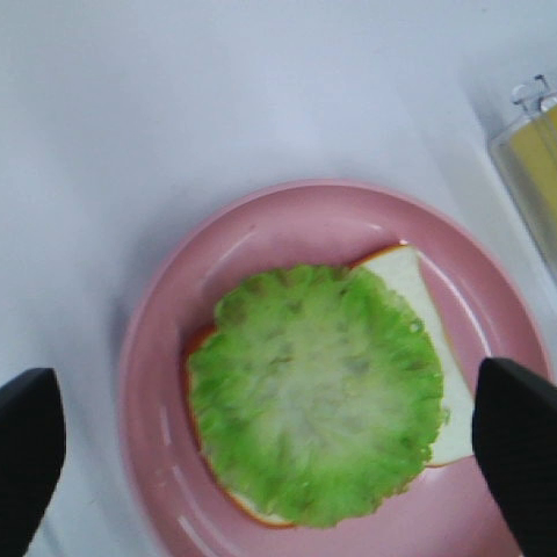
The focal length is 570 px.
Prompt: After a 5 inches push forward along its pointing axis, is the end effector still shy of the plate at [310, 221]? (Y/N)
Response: Y.

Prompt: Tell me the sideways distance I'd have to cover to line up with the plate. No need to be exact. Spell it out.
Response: One inch right.

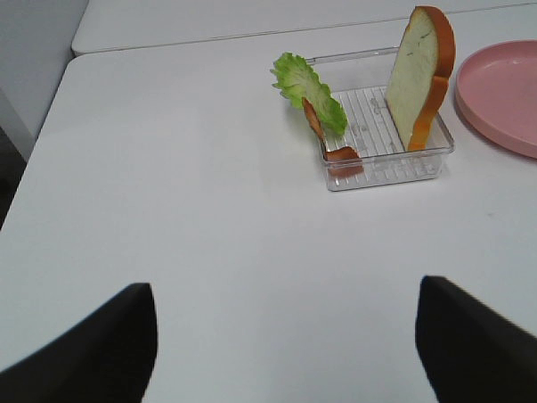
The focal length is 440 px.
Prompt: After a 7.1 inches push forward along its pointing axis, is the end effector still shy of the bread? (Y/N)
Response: Y.

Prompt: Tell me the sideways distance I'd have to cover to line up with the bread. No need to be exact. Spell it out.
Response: Six inches right.

